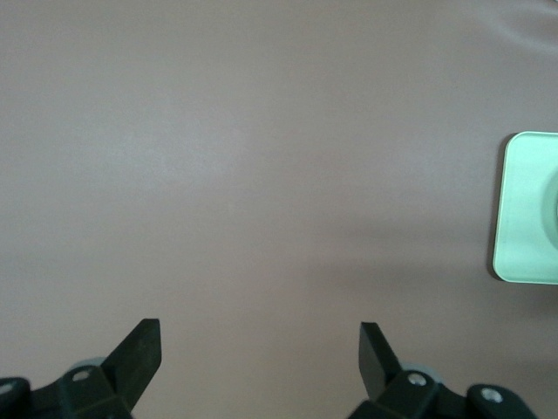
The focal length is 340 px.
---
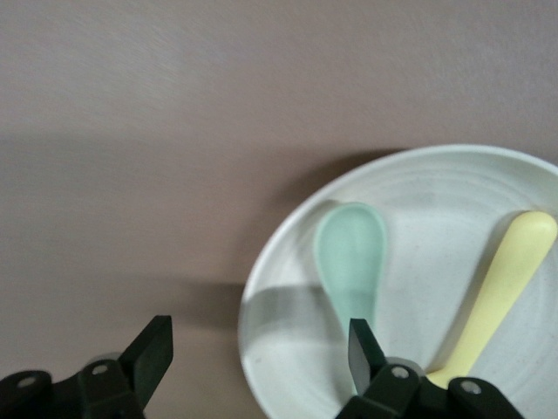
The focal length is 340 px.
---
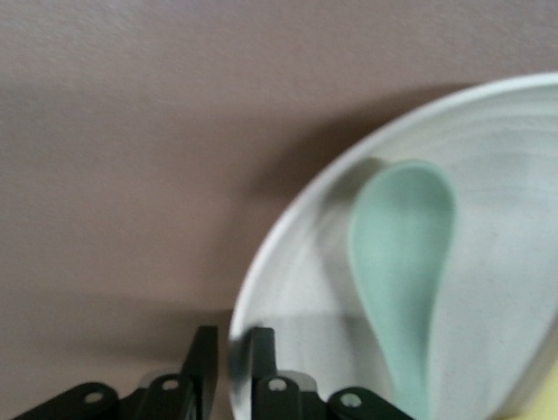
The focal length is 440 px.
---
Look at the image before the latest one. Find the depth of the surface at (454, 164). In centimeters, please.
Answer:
16.7
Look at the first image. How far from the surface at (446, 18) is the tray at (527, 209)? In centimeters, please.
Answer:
36.2
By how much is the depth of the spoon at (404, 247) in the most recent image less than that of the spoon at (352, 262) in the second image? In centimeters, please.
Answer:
3.5
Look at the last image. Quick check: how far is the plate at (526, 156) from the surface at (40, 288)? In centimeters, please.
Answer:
18.2
